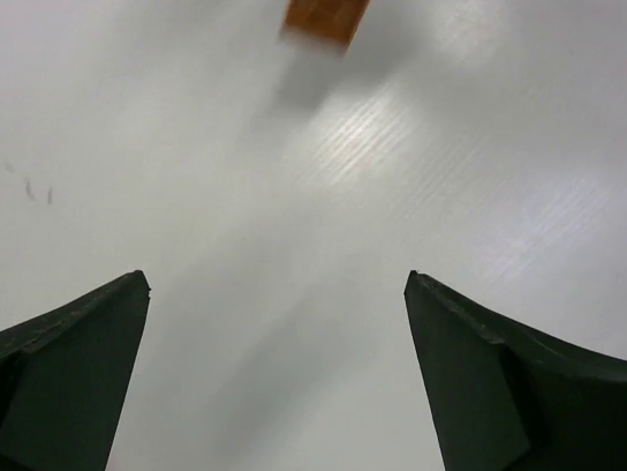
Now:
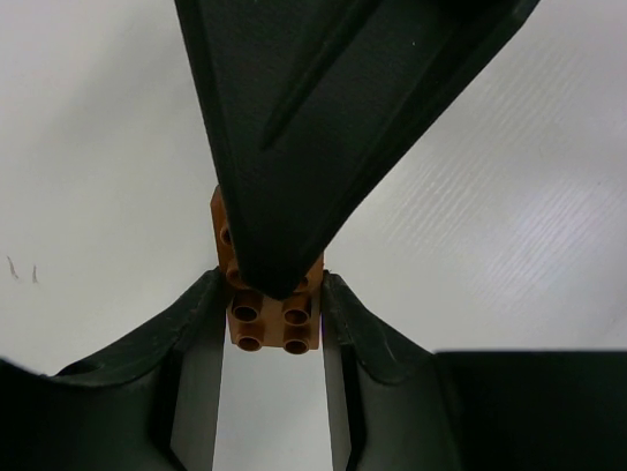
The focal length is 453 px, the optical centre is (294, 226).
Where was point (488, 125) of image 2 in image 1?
[510, 76]
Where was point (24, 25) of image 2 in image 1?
out of view
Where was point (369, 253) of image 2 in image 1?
[383, 195]
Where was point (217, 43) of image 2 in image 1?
moved
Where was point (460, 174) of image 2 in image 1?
[479, 123]
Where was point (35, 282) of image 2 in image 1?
[50, 202]
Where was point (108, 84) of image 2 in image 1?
[137, 8]
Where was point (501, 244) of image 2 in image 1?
[514, 195]
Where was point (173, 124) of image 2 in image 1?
[199, 52]
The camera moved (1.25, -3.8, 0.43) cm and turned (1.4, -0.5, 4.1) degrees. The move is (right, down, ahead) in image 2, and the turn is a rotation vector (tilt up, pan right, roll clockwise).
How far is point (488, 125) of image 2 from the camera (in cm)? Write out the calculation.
In image 1: (510, 76)
Lens distortion: small
Without the rotation = (510, 76) rotated by (-1.4, 0.5, -4.1) degrees = (502, 73)
Parallax in y = 73 - 125 = -52 px
Pixels from centre = 73 - 226 = -153 px
Depth = (focal length * move down - pixels from centre * move ahead) / parallax = (453 * (-3.8) - (-153) * 0.43) / (-52) = (-1721.4 - (-65.79)) / (-52) = -1655.61 / (-52) = 31.8 cm
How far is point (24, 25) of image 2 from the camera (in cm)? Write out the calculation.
In image 1: out of view, so can't triangulate
Depth: about 31.9 cm
